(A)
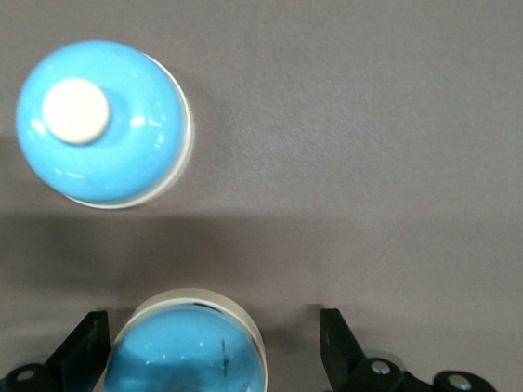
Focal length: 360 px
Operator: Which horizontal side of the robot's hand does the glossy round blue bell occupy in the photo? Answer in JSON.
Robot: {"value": "left"}
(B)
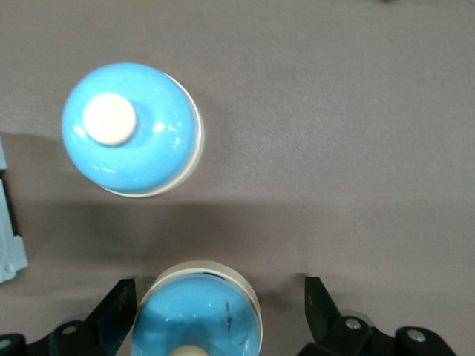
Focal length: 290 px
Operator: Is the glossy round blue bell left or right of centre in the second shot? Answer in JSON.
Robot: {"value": "left"}
